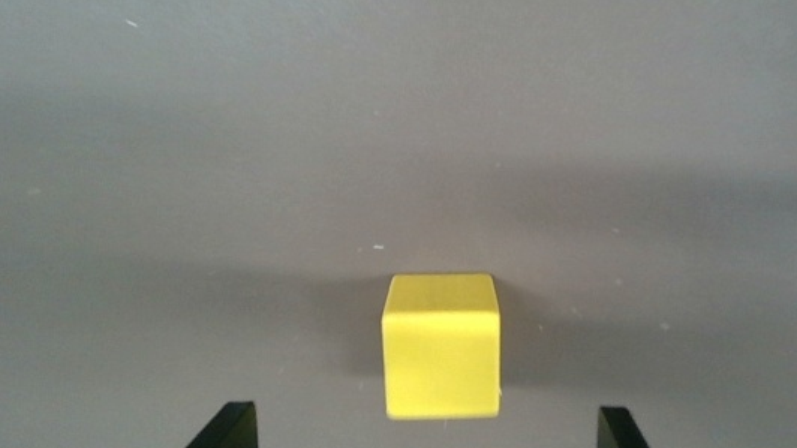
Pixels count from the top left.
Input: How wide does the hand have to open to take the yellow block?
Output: 4.9 cm
